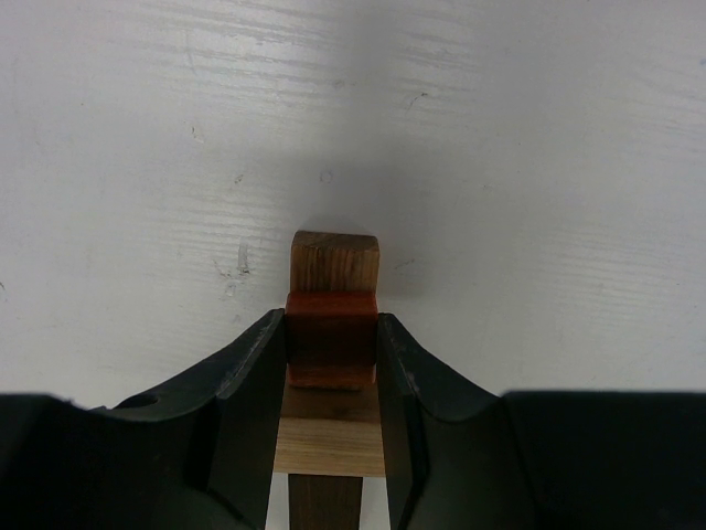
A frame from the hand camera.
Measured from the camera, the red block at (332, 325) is 0.140 m away.
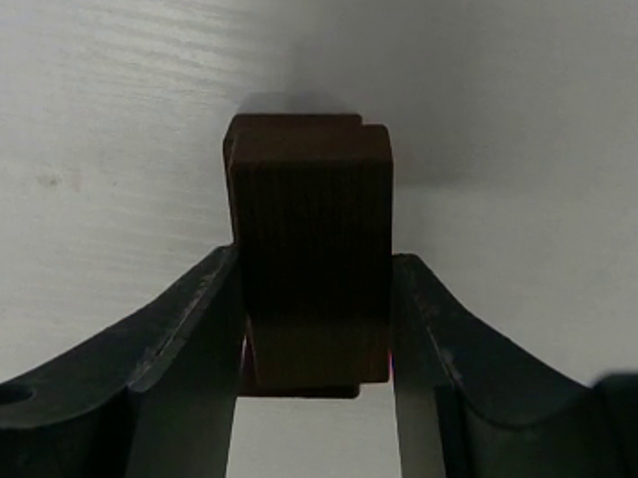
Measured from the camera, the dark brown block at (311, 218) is 0.132 m away.
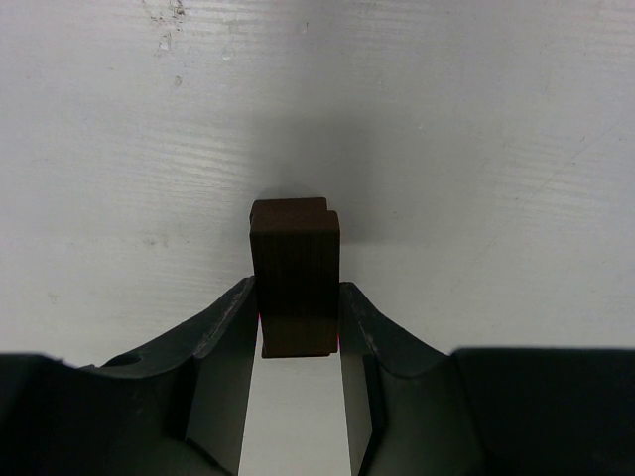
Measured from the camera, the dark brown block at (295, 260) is 0.132 m away.
